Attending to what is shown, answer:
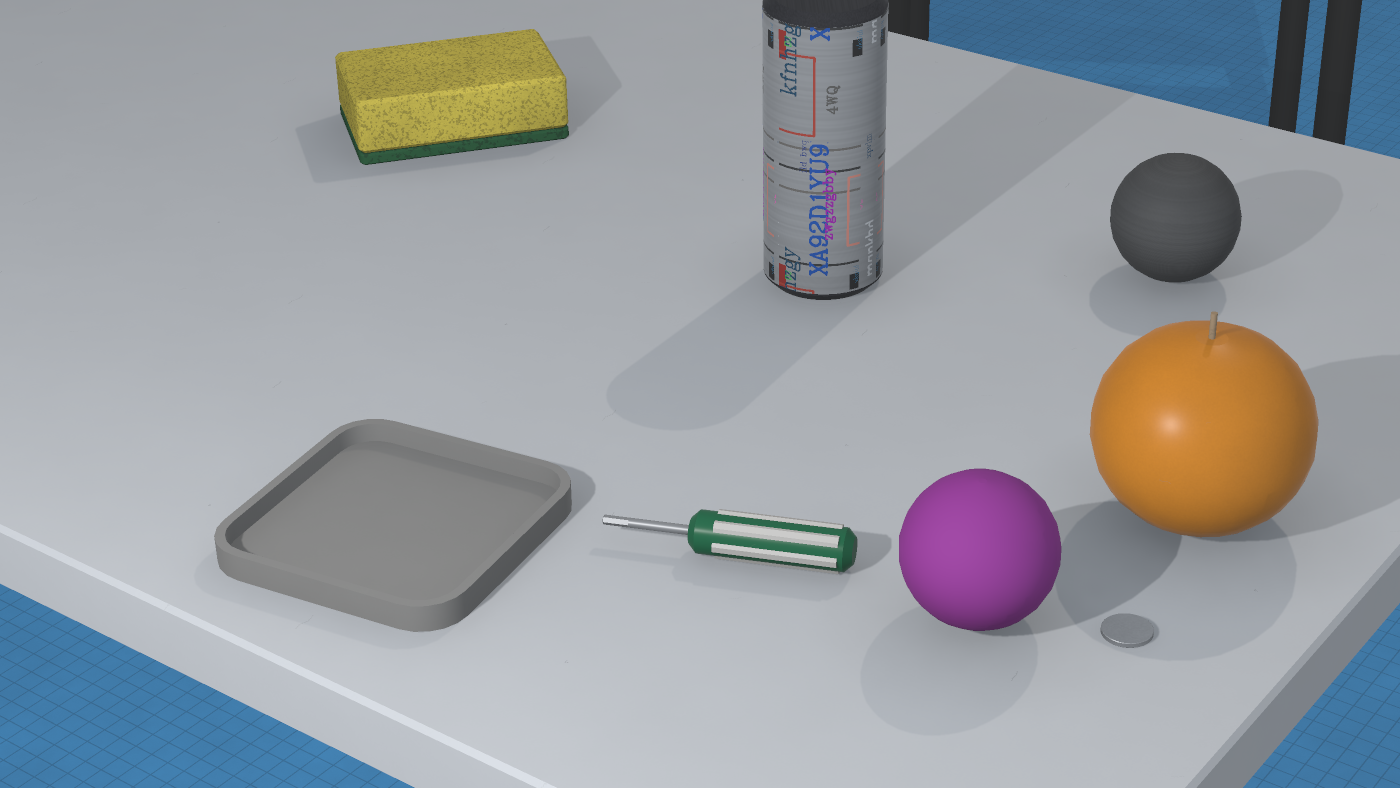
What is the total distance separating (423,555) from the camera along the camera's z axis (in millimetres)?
929

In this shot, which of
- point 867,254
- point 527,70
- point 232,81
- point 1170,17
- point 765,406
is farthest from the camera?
point 1170,17

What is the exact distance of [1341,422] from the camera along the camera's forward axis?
1006mm

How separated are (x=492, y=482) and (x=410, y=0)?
52.6 cm

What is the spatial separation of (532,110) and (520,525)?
0.353 m

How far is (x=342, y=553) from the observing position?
931 mm

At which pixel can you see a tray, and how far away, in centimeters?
(395, 524), 94.8 centimeters

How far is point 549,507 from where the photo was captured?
941mm

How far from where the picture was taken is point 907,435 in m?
1.003

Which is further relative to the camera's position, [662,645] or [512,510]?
[512,510]

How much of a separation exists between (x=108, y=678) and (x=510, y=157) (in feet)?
2.687

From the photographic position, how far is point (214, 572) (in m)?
0.927

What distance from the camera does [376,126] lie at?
1224 mm

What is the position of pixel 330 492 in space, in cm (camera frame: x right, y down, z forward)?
(-14.2, 3.8, 96.8)

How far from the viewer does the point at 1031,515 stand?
860 millimetres

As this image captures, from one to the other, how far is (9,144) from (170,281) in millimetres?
187

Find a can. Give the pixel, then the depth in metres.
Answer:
(824,144), 1.061 metres

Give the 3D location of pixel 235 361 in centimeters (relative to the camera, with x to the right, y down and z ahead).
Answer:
(-19.7, -1.4, 106.5)

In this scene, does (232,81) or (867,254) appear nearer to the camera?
(867,254)
